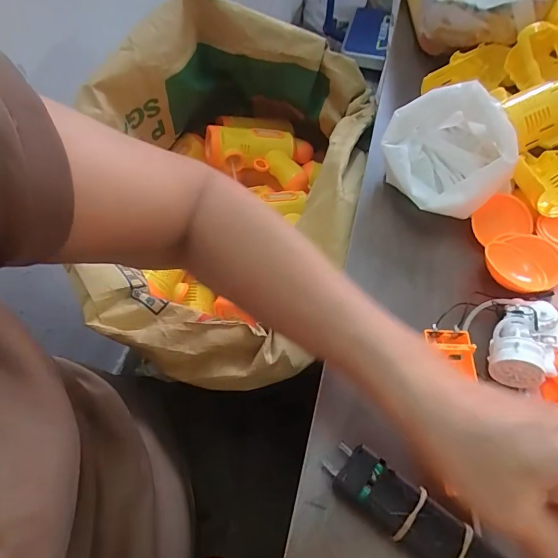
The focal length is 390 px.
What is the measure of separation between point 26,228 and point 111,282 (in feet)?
0.668

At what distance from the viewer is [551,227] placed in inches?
14.16

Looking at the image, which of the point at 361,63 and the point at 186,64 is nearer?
the point at 186,64

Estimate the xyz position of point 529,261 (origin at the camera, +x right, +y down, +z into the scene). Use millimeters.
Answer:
(212, -15, 332)

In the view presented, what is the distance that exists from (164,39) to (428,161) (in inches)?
13.46

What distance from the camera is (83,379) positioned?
305mm

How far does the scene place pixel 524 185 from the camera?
13.82 inches

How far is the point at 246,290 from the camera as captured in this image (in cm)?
26.0

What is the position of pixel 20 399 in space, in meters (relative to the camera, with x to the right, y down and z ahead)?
(-0.113, 0.053, 0.172)

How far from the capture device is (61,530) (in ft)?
0.622

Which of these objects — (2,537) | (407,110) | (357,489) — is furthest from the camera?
(407,110)

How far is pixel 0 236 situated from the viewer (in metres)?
0.166

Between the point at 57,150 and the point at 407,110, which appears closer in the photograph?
the point at 57,150

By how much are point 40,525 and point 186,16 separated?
52.6 cm

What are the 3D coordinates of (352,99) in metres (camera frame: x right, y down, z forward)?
(0.105, -0.258, 0.564)

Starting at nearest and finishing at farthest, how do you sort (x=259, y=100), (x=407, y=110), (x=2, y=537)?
1. (x=2, y=537)
2. (x=407, y=110)
3. (x=259, y=100)

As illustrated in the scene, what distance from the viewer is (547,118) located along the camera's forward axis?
1.256ft

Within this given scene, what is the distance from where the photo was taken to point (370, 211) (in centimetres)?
37.7

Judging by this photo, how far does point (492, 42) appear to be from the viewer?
1.515 ft

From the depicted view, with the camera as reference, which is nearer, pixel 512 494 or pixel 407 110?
pixel 512 494

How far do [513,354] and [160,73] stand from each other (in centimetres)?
47.3

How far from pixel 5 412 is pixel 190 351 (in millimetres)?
180

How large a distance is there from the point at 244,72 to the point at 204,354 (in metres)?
0.446
